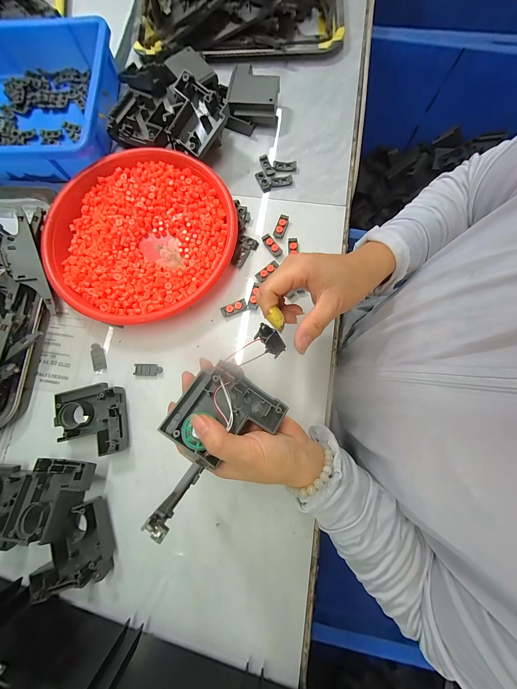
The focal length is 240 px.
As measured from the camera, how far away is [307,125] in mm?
386

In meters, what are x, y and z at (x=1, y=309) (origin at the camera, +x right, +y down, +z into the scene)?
(-0.325, -0.044, 0.308)

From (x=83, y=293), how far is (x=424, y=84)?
868 millimetres

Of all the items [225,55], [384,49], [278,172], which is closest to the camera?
[278,172]

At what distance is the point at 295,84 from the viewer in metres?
0.404

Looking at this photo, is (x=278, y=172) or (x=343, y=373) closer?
(x=343, y=373)

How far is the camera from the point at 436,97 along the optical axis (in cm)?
60.0

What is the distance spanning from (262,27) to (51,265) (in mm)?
484

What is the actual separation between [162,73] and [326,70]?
266 millimetres

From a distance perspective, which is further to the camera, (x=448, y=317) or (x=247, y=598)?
(x=247, y=598)

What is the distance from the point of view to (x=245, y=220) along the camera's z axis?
0.348 metres

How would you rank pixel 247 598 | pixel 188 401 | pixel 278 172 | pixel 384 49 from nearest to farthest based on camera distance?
pixel 188 401 → pixel 247 598 → pixel 278 172 → pixel 384 49

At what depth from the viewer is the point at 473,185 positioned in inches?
9.77

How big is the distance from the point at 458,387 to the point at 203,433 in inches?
7.12

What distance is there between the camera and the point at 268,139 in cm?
38.6

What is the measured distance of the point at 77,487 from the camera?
255mm

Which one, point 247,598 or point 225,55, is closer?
point 247,598

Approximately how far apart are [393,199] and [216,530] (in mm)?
914

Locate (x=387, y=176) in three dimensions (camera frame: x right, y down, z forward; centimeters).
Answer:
(38.1, -49.6, 72.1)

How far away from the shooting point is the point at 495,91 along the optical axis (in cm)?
56.8

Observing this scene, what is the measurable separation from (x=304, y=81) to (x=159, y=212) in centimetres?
33.7

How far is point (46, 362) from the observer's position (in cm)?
32.3

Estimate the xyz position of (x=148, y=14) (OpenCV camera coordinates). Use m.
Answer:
(-0.193, -0.576, 0.425)
